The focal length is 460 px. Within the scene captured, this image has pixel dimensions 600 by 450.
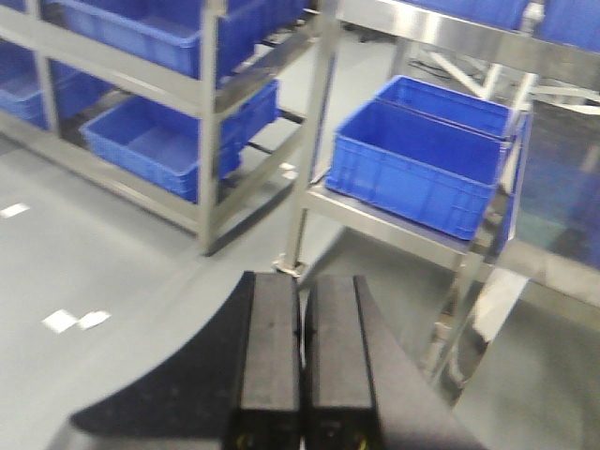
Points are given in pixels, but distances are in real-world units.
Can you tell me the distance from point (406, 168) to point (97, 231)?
107.4cm

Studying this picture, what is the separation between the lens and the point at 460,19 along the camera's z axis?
0.852m

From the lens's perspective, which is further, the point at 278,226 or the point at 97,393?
the point at 278,226

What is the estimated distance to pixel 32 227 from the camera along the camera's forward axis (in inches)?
61.15

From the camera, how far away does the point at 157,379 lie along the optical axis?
0.072 meters

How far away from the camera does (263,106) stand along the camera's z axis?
1.653m

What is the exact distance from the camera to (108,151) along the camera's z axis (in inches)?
62.08

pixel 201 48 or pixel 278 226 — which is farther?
pixel 278 226

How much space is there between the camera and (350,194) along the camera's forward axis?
47.59 inches

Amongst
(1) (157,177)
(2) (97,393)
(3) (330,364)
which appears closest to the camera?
(3) (330,364)

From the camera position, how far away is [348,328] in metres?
0.094

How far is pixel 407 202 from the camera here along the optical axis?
1120 mm

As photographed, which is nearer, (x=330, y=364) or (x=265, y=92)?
(x=330, y=364)

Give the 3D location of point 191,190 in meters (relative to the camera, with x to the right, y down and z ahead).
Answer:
(-0.313, -0.044, 1.484)

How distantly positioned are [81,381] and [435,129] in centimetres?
109.7

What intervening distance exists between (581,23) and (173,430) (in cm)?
100.2

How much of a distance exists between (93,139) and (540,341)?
1566 mm

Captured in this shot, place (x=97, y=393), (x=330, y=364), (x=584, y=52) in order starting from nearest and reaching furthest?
1. (x=330, y=364)
2. (x=584, y=52)
3. (x=97, y=393)

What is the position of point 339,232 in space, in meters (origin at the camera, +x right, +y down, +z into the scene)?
(0.192, 0.109, 1.775)

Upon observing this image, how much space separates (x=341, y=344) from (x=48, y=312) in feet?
4.605

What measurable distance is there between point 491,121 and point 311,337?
1.348 meters

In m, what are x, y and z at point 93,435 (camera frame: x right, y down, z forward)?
(-0.024, 0.028, 0.057)

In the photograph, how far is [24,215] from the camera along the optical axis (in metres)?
1.596
